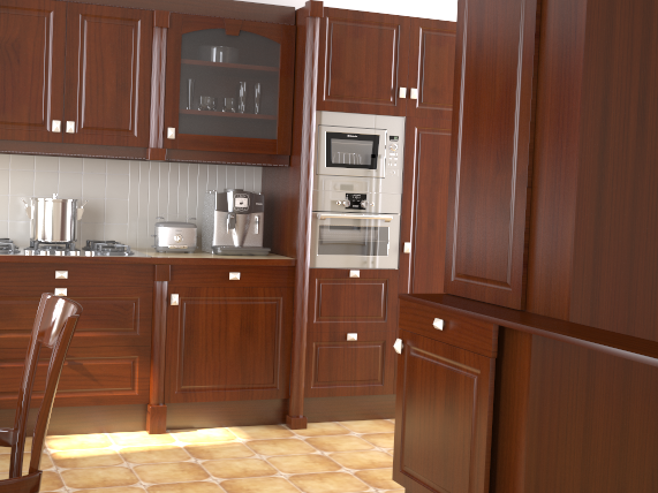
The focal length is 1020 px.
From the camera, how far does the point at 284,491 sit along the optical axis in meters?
3.88

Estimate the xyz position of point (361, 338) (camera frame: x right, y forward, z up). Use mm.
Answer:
(160, 5063, -455)

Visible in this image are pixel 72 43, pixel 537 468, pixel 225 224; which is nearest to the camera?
pixel 537 468

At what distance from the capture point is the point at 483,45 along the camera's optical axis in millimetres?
3424

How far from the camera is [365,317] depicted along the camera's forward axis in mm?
5074

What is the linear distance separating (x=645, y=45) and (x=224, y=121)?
2.32 metres

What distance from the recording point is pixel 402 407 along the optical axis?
11.7 ft

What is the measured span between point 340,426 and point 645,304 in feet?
7.21

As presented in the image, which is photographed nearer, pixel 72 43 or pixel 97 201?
pixel 72 43

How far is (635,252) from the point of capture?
10.0 ft

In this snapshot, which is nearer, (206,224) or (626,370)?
(626,370)

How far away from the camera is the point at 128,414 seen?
467 centimetres

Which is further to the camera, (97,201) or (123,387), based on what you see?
(97,201)

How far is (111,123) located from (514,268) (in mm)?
2216

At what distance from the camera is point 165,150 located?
4.70 metres

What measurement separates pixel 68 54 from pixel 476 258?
7.20ft

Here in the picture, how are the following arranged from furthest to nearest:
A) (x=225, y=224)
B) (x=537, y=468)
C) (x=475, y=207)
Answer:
(x=225, y=224), (x=475, y=207), (x=537, y=468)

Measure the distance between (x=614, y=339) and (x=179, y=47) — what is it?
9.16 ft

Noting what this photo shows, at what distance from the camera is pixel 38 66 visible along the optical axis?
14.8 feet

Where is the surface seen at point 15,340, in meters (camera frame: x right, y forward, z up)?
(-1.37, 4.44, -0.41)

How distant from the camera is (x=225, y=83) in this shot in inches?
191

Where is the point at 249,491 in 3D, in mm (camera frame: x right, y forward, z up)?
(-301, 3858, -926)

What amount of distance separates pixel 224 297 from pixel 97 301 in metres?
0.59
